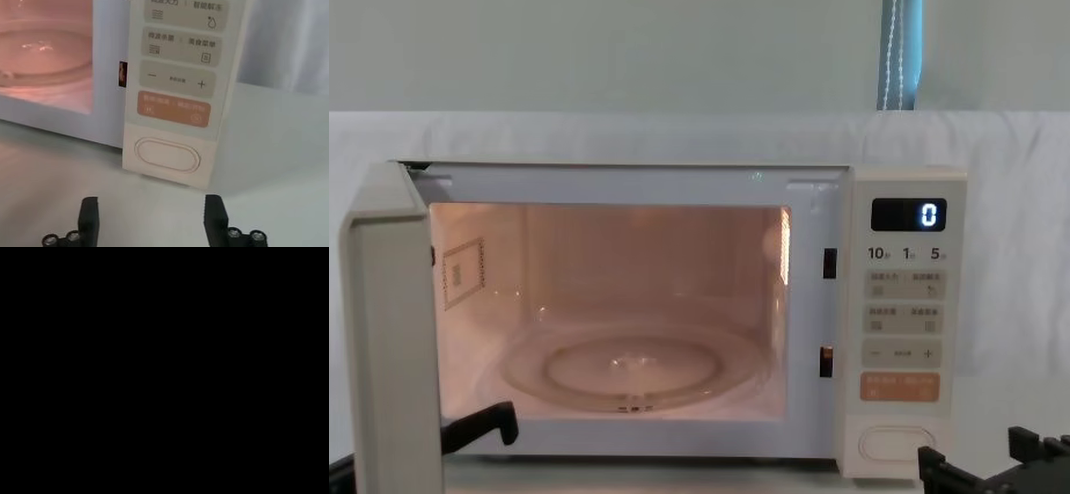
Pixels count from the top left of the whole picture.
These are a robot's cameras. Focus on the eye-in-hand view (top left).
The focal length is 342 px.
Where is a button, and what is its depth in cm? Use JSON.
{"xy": [163, 156], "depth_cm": 30.1}
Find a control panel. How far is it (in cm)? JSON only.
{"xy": [192, 24], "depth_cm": 24.2}
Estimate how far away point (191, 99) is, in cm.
26.8
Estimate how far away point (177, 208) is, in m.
0.301
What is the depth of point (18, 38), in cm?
50.4
